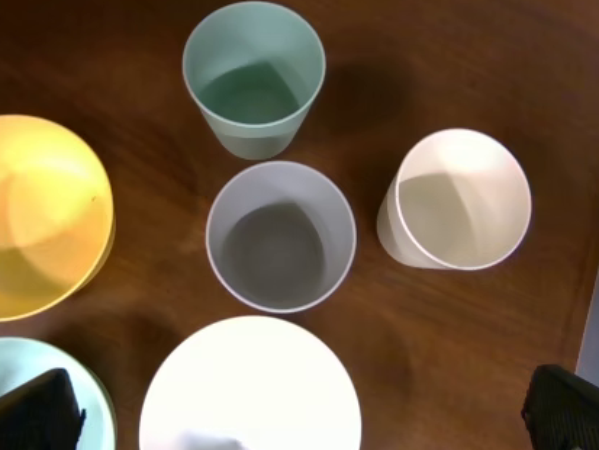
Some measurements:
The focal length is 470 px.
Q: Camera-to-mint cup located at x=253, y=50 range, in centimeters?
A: about 29.7 centimetres
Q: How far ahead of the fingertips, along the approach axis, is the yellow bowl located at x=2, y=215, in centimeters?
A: about 20.5 centimetres
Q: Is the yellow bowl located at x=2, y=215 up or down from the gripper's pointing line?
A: down
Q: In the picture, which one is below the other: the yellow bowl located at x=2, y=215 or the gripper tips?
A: the gripper tips
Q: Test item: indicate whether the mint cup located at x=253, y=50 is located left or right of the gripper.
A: left
